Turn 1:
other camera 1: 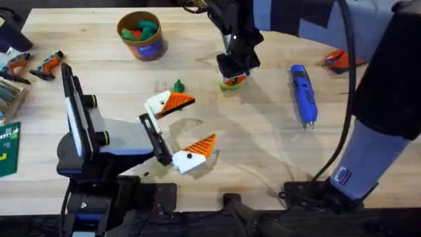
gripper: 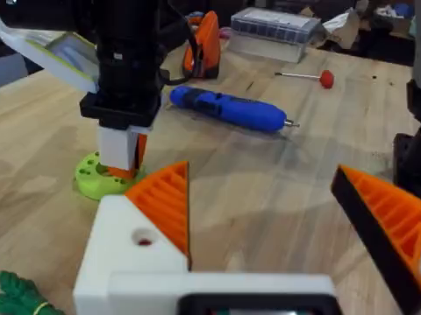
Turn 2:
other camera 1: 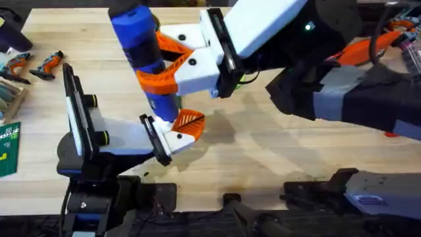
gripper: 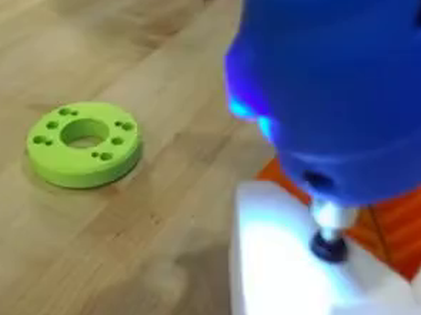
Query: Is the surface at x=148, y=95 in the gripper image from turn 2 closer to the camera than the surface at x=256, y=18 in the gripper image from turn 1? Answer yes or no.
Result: yes
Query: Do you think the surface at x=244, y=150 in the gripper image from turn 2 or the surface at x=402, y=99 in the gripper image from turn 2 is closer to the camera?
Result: surface at x=402, y=99 in the gripper image from turn 2
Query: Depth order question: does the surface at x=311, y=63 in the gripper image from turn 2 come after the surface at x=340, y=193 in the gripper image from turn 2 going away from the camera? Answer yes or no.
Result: no
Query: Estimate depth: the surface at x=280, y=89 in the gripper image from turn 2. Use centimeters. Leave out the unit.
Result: 10.8
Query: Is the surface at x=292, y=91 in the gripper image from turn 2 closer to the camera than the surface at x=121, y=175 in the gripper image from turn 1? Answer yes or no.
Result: yes
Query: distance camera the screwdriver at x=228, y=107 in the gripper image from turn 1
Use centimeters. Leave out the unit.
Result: 53.3
